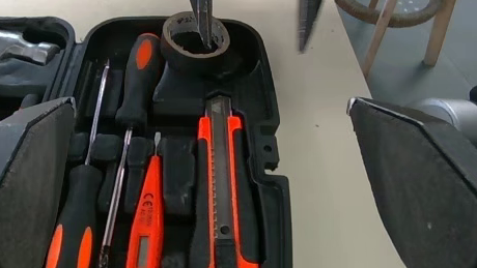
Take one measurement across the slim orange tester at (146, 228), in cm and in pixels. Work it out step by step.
Physical size ≈ 1.7 cm
Opposite edges: (132, 226), (163, 231)
Apparent size = √((163 - 132)² + (231 - 226)²) = 31 px
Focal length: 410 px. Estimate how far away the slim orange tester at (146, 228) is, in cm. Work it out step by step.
Depth = focal length · physical size / apparent size = 410 · 1.7 / 31 = 22.5 cm
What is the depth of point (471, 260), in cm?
6.1
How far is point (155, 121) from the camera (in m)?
0.278
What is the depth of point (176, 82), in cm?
28.7
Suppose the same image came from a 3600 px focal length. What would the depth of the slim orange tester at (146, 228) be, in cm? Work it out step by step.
Depth = focal length · physical size / apparent size = 3600 · 1.7 / 31 = 197.4 cm
